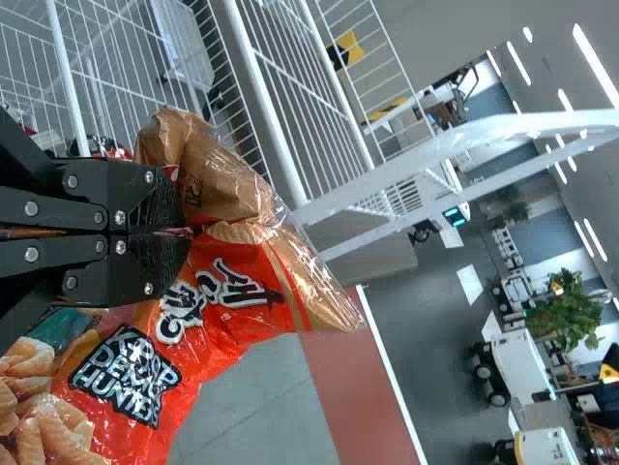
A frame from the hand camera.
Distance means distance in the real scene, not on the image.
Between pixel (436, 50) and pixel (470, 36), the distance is 0.18 metres.
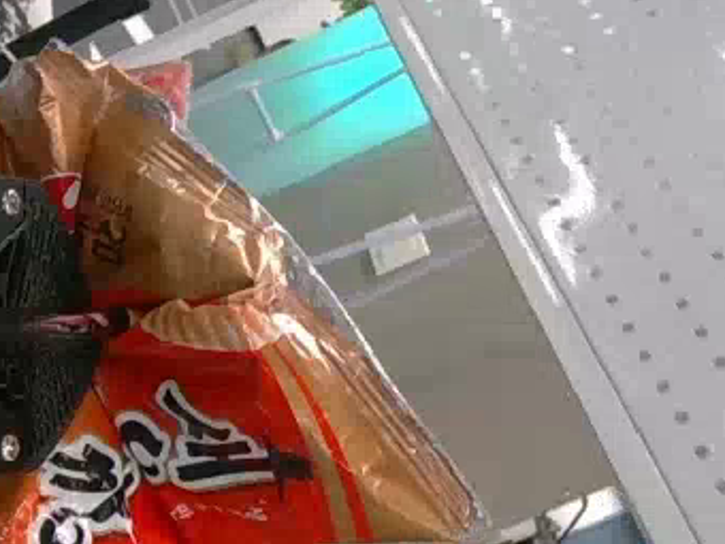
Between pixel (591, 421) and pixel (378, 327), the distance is 1.34 metres.
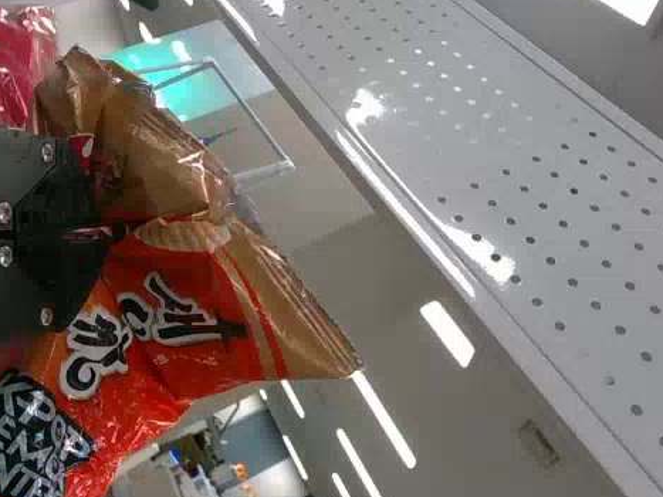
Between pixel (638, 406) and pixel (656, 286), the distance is 0.07 metres.
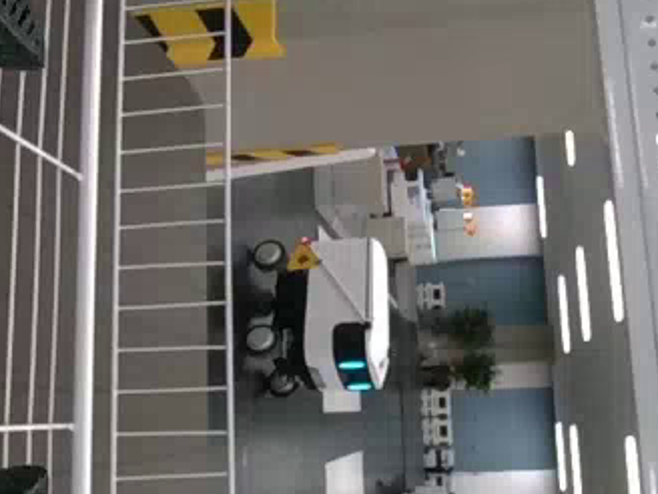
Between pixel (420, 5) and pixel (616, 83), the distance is 1.19 metres.
